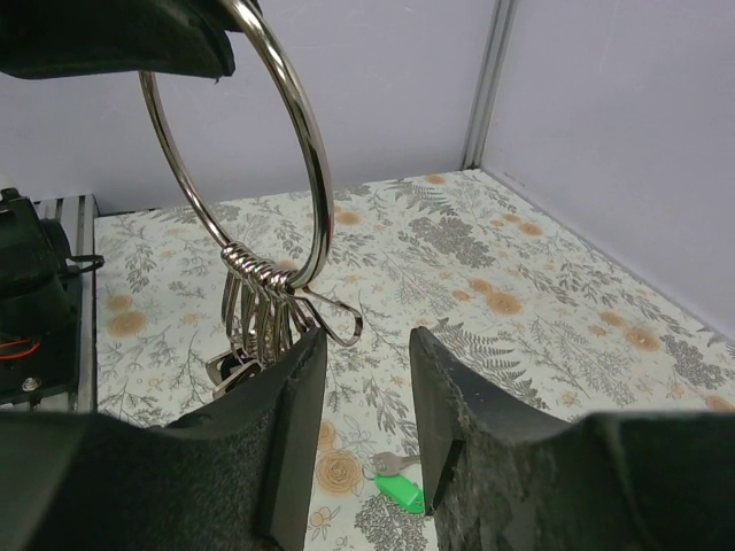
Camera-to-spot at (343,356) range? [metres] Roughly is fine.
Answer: It's 0.48m away.
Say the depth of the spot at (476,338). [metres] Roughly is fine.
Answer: The depth is 0.53m.
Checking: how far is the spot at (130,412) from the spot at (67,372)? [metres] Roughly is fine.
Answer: Somewhere around 0.08m.
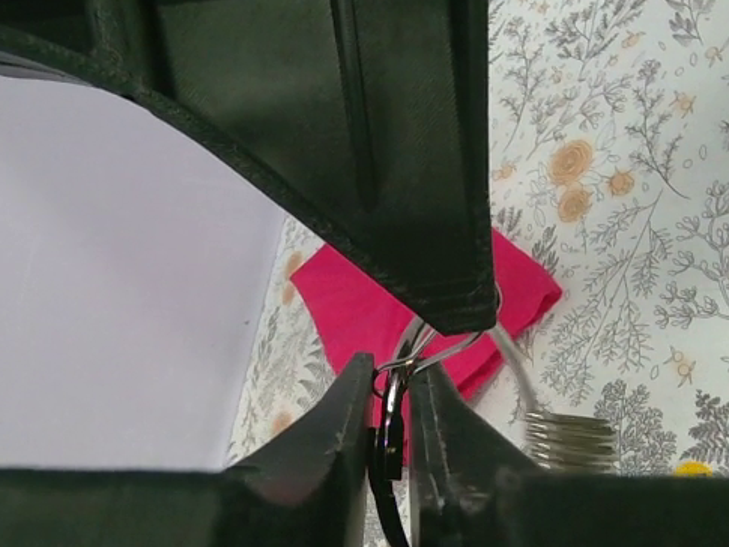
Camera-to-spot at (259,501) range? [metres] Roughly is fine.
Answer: It's 0.04m away.
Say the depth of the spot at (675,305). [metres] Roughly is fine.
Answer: The depth is 0.35m.
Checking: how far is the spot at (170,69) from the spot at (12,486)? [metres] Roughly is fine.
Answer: Somewhere around 0.09m.
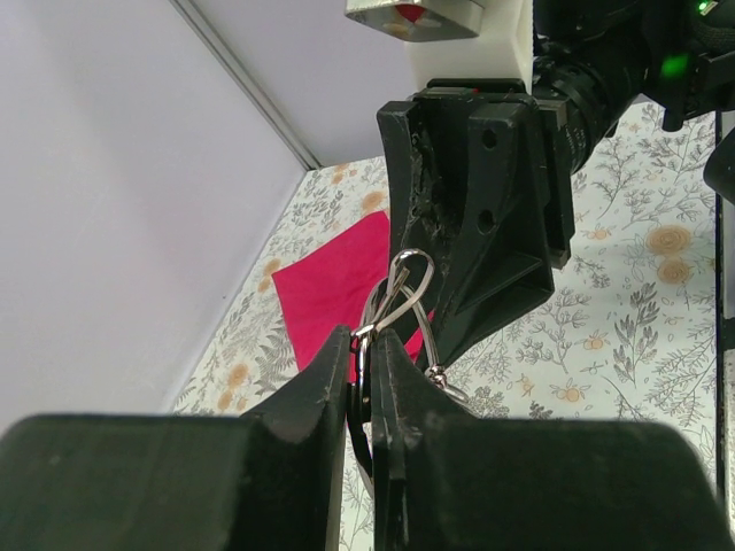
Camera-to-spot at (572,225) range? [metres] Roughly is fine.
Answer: It's 0.21m away.
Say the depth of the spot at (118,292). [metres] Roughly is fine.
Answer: The depth is 0.69m.
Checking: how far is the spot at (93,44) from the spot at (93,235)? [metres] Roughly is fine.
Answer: Somewhere around 0.28m.
